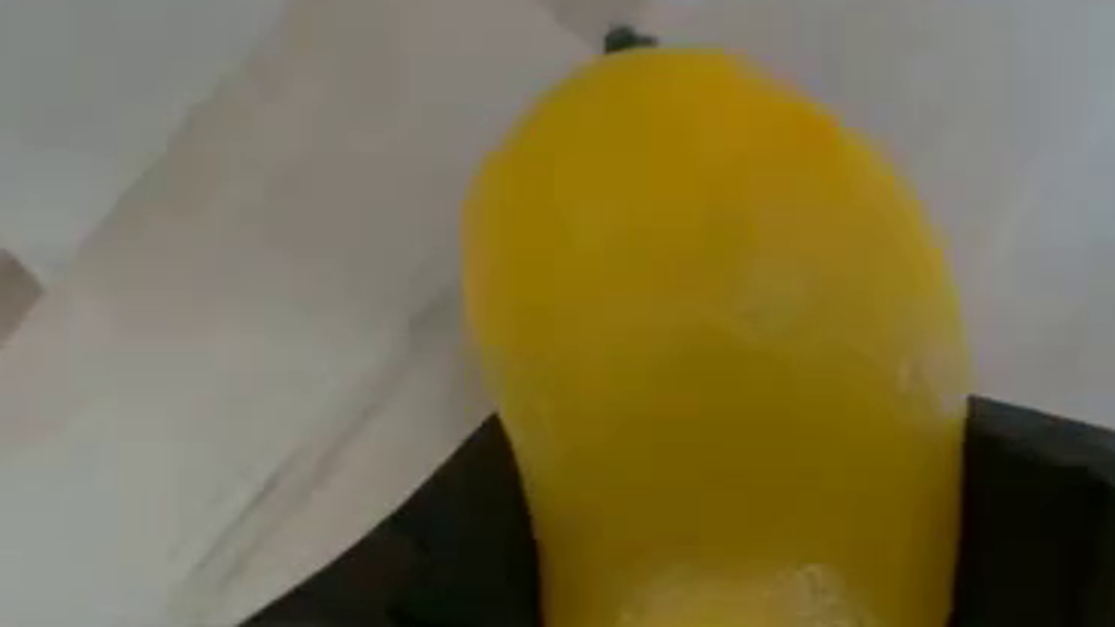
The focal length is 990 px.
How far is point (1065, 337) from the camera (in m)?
0.113
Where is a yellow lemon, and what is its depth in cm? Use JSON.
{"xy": [716, 398], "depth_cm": 8.0}
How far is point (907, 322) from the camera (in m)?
0.083
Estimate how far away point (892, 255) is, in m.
0.084
